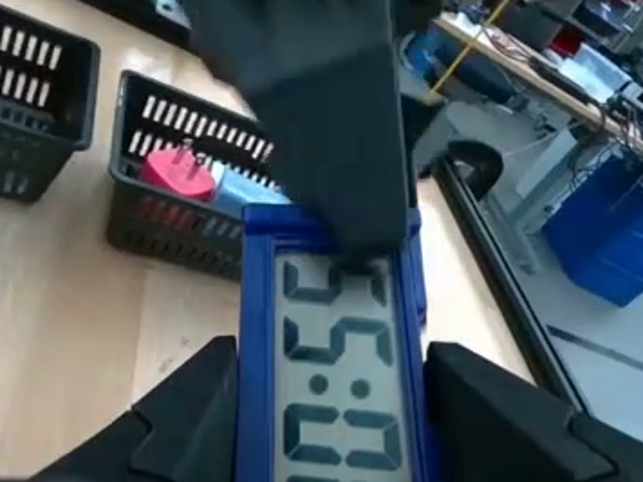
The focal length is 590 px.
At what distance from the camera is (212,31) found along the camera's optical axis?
0.338 feet

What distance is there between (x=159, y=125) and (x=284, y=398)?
294 mm

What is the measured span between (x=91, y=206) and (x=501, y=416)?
11.06 inches

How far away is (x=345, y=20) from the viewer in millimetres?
100

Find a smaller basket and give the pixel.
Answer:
[190, 186]

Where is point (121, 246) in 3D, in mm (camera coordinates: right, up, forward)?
(-104, -3, 295)

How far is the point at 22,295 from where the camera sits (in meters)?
0.244

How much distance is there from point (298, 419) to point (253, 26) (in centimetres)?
6.8

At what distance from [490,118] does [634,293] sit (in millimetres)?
1455

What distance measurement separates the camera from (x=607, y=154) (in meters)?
2.938

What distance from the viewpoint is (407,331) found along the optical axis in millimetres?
99

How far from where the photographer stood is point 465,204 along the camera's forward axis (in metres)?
0.581

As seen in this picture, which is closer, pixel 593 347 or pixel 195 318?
pixel 195 318

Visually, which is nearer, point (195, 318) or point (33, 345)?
point (33, 345)

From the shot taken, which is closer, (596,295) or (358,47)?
(358,47)

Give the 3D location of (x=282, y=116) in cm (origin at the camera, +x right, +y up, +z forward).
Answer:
(-0.7, 2.1, 9.9)

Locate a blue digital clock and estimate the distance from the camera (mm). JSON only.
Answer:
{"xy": [329, 421], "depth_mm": 91}

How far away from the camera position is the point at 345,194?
0.099m

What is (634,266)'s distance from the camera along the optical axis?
298.9 cm
